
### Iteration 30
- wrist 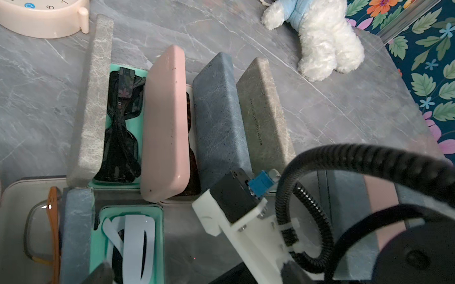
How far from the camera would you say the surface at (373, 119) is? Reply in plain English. 543 mm from the camera.

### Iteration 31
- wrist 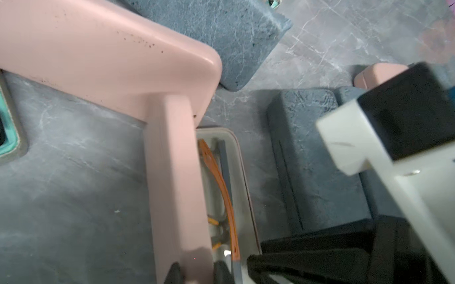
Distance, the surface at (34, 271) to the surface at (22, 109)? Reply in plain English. Estimated: 111 mm.
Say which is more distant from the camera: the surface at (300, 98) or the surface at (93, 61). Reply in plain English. That's the surface at (300, 98).
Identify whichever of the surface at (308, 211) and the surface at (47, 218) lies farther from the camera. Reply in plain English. the surface at (308, 211)
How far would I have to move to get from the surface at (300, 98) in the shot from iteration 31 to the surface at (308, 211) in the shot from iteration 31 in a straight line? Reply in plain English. Somewhere around 96 mm.
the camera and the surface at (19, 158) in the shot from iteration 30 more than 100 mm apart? Yes
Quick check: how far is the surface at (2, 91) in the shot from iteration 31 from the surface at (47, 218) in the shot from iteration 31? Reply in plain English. Looks like 94 mm.
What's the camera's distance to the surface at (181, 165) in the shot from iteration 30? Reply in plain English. It's roughly 194 mm from the lens.
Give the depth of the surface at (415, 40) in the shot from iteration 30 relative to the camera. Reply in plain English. The surface at (415, 40) in the shot from iteration 30 sits about 738 mm away.
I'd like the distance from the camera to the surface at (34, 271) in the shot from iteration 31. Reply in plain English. That's 130 mm.
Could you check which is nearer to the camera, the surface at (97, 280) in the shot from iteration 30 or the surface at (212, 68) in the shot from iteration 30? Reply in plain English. Closer: the surface at (97, 280) in the shot from iteration 30
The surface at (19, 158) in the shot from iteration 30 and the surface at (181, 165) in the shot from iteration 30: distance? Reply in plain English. I get 169 mm.
